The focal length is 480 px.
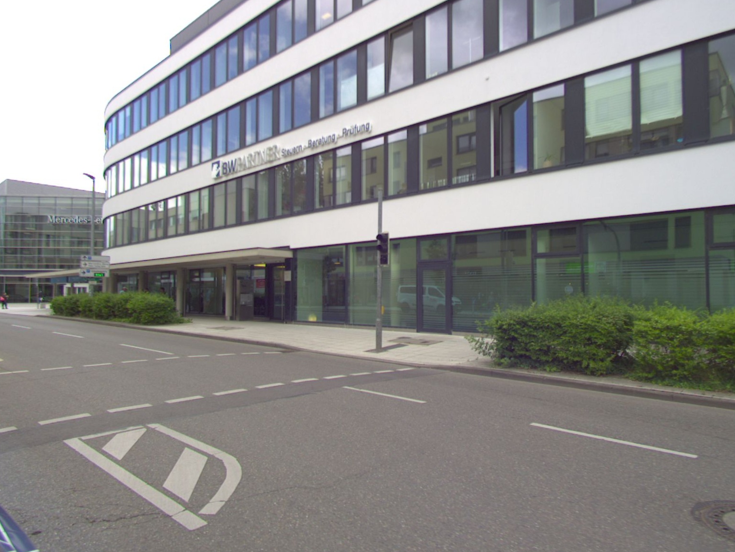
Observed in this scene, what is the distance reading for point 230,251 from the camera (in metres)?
20.6

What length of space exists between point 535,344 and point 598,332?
1.16 m

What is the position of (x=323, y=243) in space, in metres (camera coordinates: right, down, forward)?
(-1.78, -1.25, 19.03)

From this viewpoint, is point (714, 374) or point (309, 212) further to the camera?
point (309, 212)

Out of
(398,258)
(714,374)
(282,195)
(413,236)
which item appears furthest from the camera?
(398,258)

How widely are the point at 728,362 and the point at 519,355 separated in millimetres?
3486

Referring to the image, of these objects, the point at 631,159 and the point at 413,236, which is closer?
the point at 631,159

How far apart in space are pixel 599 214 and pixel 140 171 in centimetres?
2925

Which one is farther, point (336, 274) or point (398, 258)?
point (336, 274)

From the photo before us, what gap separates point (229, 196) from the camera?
26086 millimetres

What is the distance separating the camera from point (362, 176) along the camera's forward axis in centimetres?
1816

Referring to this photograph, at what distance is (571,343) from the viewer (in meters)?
8.82

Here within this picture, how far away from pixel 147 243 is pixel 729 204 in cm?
2969

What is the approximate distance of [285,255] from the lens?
20245 mm

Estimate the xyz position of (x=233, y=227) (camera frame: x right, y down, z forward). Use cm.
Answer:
(-662, -235, 2355)

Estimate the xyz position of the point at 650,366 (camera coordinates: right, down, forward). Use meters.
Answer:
(5.10, 1.58, 8.60)

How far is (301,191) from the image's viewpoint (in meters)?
24.7

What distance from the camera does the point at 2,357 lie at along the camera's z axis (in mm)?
9814

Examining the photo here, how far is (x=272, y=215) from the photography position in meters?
21.5

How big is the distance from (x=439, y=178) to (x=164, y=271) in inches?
849

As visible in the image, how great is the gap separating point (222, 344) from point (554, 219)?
10.1 metres

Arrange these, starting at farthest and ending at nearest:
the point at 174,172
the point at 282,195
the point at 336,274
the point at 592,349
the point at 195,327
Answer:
the point at 336,274, the point at 174,172, the point at 282,195, the point at 195,327, the point at 592,349

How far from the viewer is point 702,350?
7544 millimetres
